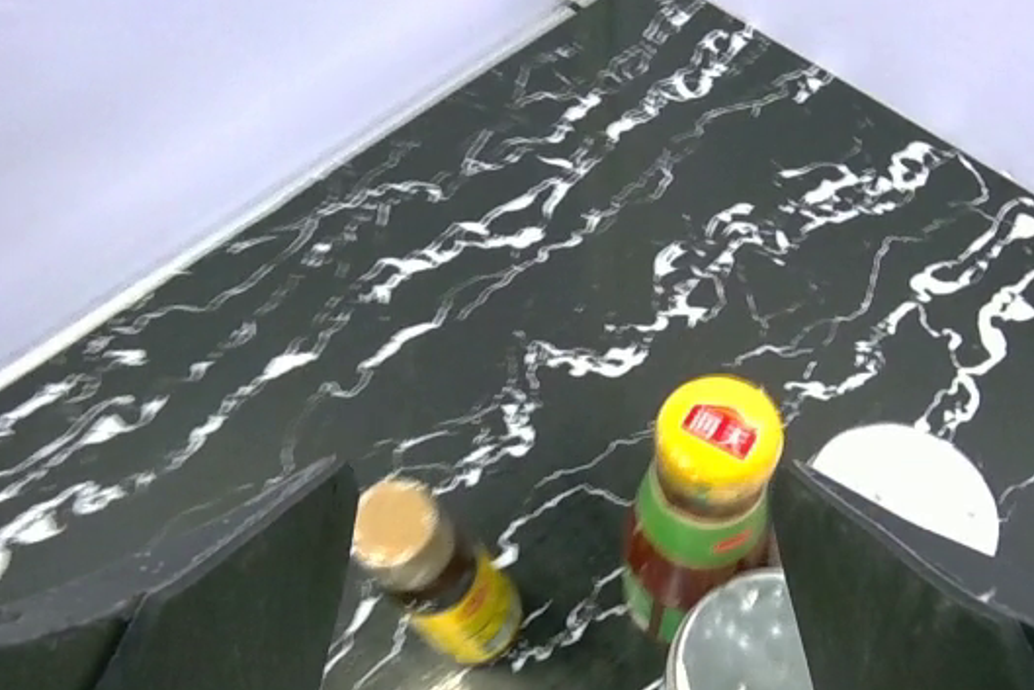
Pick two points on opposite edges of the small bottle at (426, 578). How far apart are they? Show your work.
Actual size ~ 2.9 cm
Edge pixels: (401, 602), (466, 542)
Size in pixels = sqrt((466 - 401)**2 + (602 - 542)**2) = 88 px
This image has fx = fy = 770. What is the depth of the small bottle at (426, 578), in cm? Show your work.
Distance from the camera = focal length * actual size / size in pixels = 770 * 2.9 / 88 = 25.4 cm
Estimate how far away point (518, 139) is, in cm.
51.8
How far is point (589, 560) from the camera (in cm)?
37.8
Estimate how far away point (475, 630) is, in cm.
30.4
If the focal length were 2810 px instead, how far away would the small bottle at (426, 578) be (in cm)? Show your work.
Distance from the camera = focal length * actual size / size in pixels = 2810 * 2.9 / 88 = 92.6 cm
